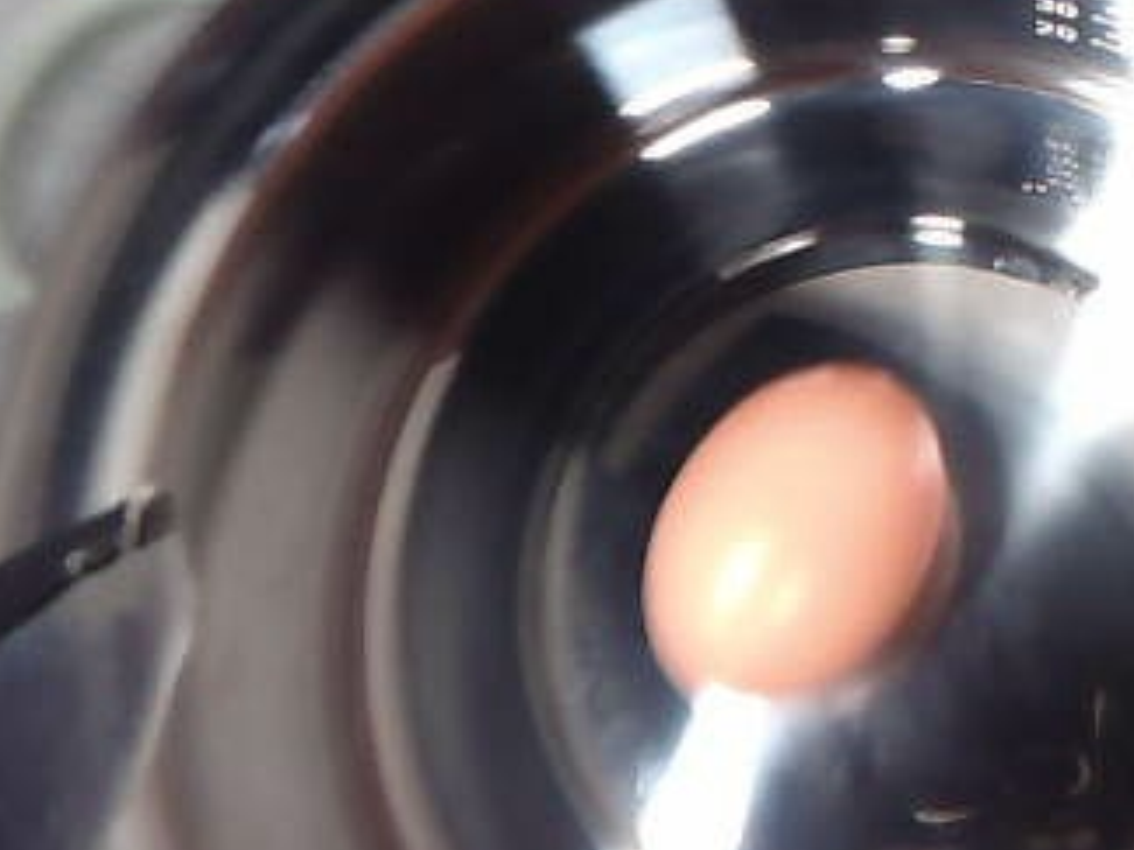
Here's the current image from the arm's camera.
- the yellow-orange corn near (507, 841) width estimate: Not in the image
